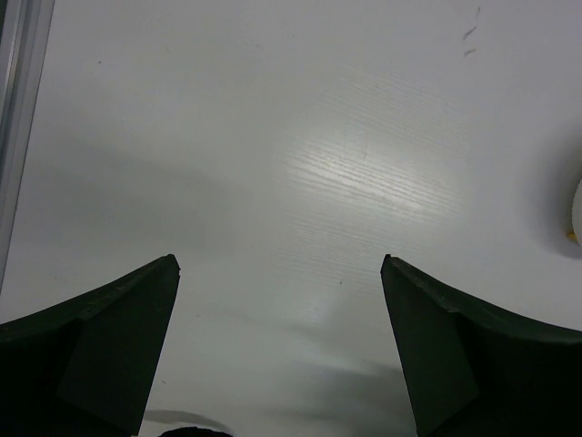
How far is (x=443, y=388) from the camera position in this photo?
0.090 metres

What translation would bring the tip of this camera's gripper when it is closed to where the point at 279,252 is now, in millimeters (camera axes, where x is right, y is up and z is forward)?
(-8, -14, 199)

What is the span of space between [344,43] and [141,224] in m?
0.245

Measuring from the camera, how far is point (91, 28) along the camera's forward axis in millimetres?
283

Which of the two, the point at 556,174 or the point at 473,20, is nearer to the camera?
the point at 473,20

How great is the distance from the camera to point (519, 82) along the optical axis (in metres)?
0.360

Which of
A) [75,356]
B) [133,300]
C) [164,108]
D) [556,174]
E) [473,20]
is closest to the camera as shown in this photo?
[75,356]

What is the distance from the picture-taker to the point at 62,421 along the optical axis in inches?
3.04

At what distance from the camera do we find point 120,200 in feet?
1.024

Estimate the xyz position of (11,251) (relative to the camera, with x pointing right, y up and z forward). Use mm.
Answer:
(-244, -28, 304)

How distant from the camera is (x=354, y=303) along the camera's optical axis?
37.5cm

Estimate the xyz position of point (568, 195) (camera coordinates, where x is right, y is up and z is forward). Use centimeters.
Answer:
(31.0, 2.7, 39.8)

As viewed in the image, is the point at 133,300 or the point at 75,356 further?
the point at 133,300

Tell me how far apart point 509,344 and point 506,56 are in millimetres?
385

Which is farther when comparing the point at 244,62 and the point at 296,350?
the point at 296,350

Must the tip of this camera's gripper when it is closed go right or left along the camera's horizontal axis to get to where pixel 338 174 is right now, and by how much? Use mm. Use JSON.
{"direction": "right", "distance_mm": 49}

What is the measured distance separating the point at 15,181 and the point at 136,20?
0.167 meters

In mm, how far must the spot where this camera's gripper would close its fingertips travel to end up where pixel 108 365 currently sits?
72

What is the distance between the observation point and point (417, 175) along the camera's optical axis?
0.359 metres

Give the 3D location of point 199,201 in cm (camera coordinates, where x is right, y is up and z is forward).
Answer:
(-8.6, 1.6, 32.5)

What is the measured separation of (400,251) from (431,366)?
285 mm

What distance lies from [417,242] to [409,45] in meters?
0.194

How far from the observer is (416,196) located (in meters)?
0.363

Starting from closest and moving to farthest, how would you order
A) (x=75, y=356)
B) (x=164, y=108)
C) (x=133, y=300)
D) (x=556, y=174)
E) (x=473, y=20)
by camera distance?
1. (x=75, y=356)
2. (x=133, y=300)
3. (x=164, y=108)
4. (x=473, y=20)
5. (x=556, y=174)

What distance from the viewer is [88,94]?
0.291 metres

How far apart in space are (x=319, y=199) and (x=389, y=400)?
0.823ft

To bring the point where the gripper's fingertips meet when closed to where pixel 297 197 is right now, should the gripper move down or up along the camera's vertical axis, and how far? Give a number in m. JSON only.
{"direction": "up", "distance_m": 0.039}
